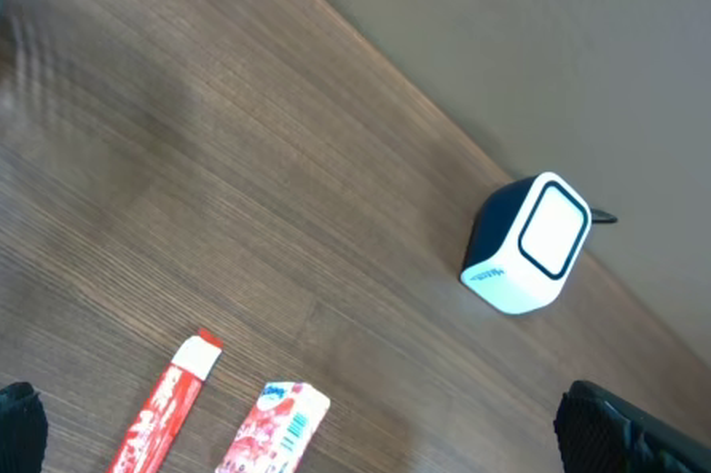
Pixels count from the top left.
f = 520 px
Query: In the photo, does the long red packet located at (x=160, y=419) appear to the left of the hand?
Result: yep
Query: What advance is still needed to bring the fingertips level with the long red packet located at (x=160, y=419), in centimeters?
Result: 17.2 cm
